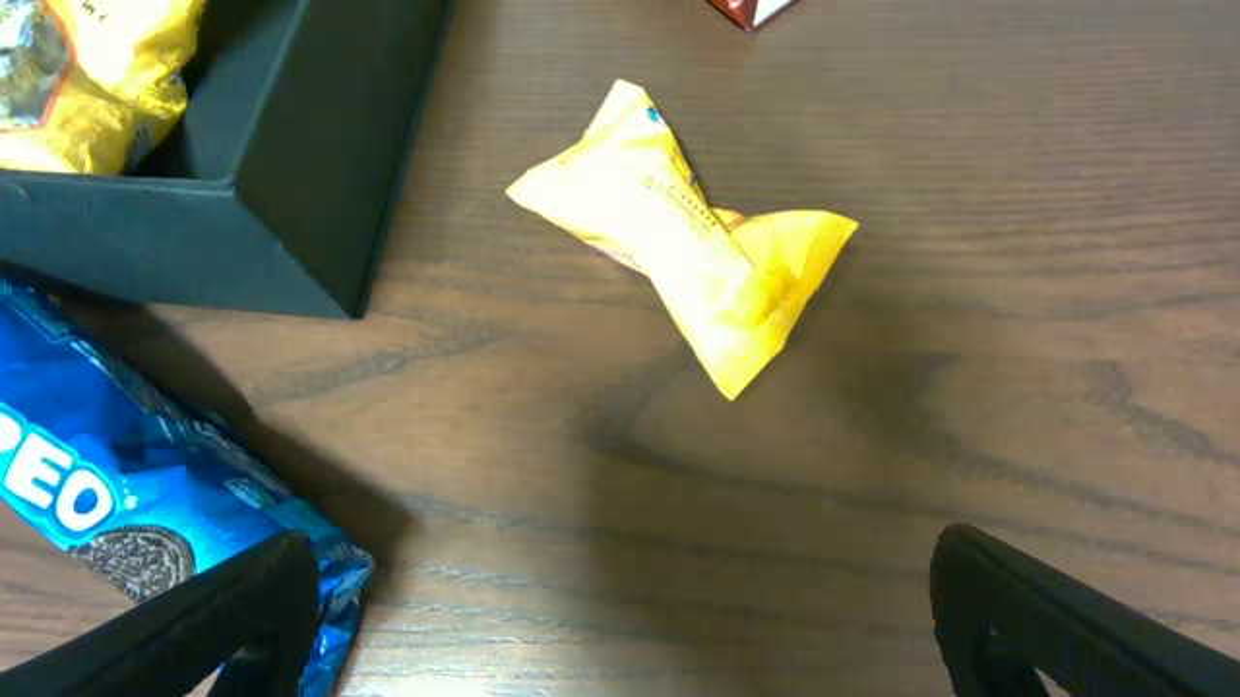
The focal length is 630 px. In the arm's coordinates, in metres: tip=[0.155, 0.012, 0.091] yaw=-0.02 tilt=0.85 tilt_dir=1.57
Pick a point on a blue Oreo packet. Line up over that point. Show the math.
Blue Oreo packet: at (136, 484)
Where the gripper would land: (623, 601)
Gap right in the picture ≈ -0.129 m
Gap up in the picture ≈ 0.025 m
Picture right, in the arm's axes = (cos(yaw), sin(yaw)) = (cos(-0.02), sin(-0.02)) = (1.000, -0.020)
Picture up, in the arm's axes = (-sin(yaw), cos(yaw)) = (0.020, 1.000)
Move = gap right * picture right + gap up * picture up = -0.129 * (1.000, -0.020) + 0.025 * (0.020, 1.000) = (-0.129, 0.028) m
Goal = tip + move = (0.155, 0.012) + (-0.129, 0.028) = (0.026, 0.040) m
Length of the move = sqrt((-0.129)^2 + 0.028^2) = 0.132 m
Lined up to begin with (within 0.02 m)? 0.132 >= 0.02, so no
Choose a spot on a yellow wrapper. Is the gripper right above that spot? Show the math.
Yellow wrapper: at (733, 268)
Where the gripper would land: (623, 601)
Gap right in the picture ≈ 0.033 m
Gap up in the picture ≈ 0.090 m
Picture right, in the arm's axes = (cos(yaw), sin(yaw)) = (cos(-0.02), sin(-0.02)) = (1.000, -0.020)
Picture up, in the arm's axes = (-sin(yaw), cos(yaw)) = (0.020, 1.000)
Move = gap right * picture right + gap up * picture up = 0.033 * (1.000, -0.020) + 0.090 * (0.020, 1.000) = (0.035, 0.089) m
Goal = tip + move = (0.155, 0.012) + (0.035, 0.089) = (0.190, 0.101) m
Length of the move = sqrt(0.035^2 + 0.089^2) = 0.096 m
Lined up (within 0.02 m)? 0.096 >= 0.02, so no
